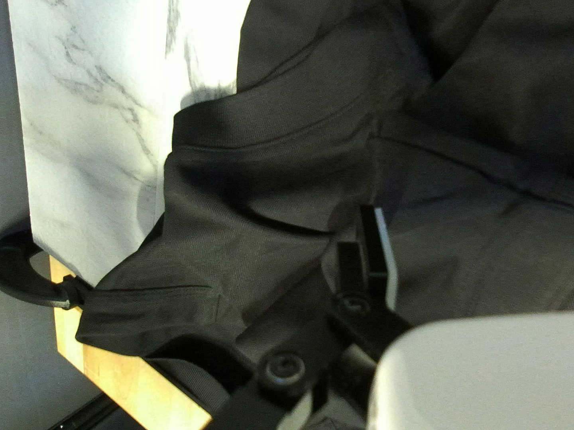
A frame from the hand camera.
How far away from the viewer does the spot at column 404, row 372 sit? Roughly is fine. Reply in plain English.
The camera sees the spot at column 404, row 372 at a depth of 0.07m.

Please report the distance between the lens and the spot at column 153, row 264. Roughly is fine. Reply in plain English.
The spot at column 153, row 264 lies at roughly 0.25m from the camera.

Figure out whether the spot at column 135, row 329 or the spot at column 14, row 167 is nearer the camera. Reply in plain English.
Of the spot at column 14, row 167 and the spot at column 135, row 329, the shallower in depth is the spot at column 135, row 329.

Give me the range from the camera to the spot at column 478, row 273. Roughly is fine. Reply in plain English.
The estimated depth of the spot at column 478, row 273 from the camera is 0.17m.

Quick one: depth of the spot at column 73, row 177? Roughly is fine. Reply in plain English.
The spot at column 73, row 177 is at a depth of 0.36m.

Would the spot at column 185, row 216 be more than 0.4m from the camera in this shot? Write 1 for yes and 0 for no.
0

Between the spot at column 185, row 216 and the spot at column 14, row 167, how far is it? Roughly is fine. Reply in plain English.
A straight line from the spot at column 14, row 167 to the spot at column 185, row 216 would be 0.28m long.

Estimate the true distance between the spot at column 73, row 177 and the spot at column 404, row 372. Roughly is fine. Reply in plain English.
The distance separating the spot at column 73, row 177 and the spot at column 404, row 372 is roughly 0.36m.

